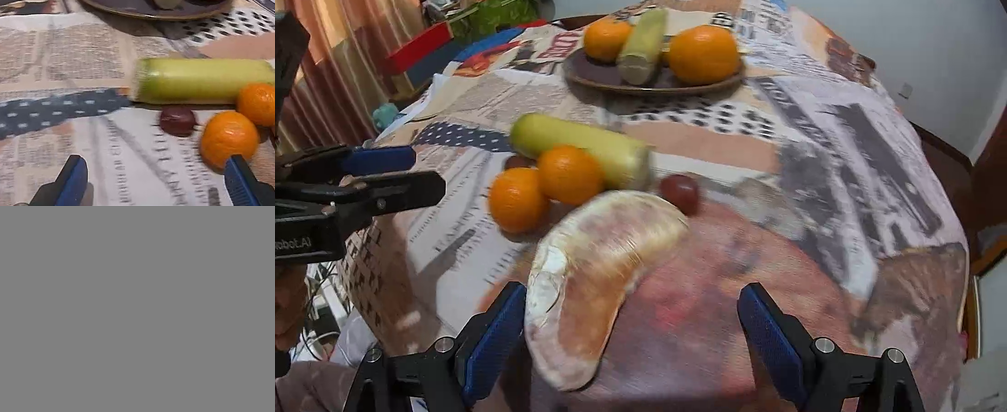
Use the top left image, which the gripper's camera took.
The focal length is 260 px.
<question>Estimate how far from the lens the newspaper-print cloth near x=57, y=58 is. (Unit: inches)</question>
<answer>7.8 in</answer>
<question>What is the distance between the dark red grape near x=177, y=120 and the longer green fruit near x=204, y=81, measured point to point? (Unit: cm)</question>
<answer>3.4 cm</answer>
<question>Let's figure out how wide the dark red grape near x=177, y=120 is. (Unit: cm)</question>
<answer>2.5 cm</answer>
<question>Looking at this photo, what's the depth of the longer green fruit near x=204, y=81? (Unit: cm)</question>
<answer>17.6 cm</answer>
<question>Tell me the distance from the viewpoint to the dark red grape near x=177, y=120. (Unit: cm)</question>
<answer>16.7 cm</answer>
